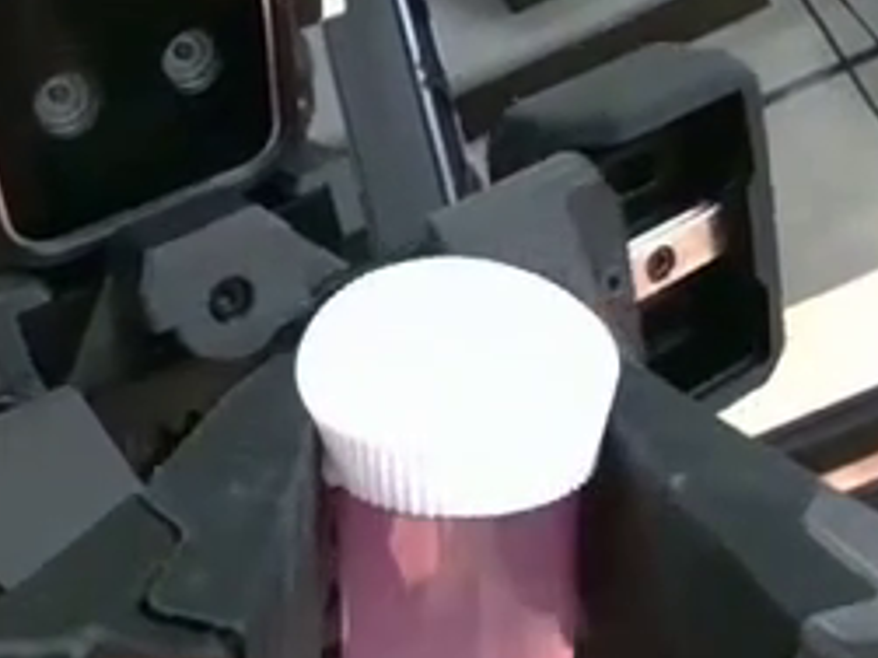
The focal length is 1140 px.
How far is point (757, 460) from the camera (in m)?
0.08
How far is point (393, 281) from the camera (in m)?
0.10
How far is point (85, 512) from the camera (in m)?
0.12
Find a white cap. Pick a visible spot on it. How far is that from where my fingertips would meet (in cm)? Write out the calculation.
Where the fingertips would meet: pixel (455, 392), depth: about 10.9 cm
White cap: pixel (456, 355), depth: about 9.2 cm
Ahead = object depth - fingertip depth = 9.2 - 10.9 = -1.7 cm
Right of the fingertips: about -0.2 cm
Down from the fingertips: about -0.6 cm
Straight-line distance = sqrt(ahead^2 + right^2 + down^2) = sqrt((-1.7)^2 + (-0.2)^2 + (-0.6)^2) = 1.8 cm
